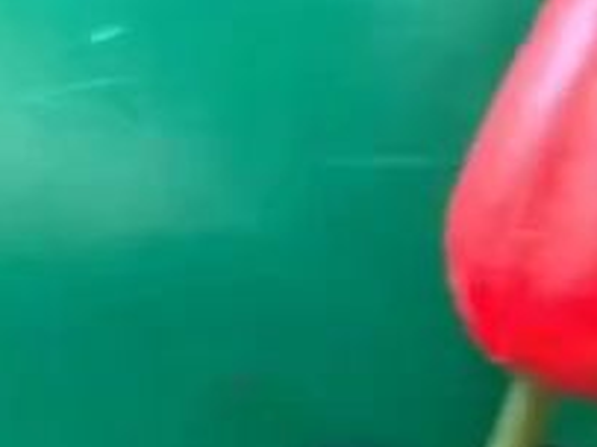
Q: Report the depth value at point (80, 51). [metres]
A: approximately 0.09 metres
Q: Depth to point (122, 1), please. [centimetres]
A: approximately 9 centimetres
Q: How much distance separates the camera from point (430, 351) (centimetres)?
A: approximately 10 centimetres
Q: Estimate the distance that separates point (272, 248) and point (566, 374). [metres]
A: approximately 0.03 metres
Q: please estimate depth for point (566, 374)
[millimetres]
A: approximately 84 millimetres
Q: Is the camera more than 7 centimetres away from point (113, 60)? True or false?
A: true
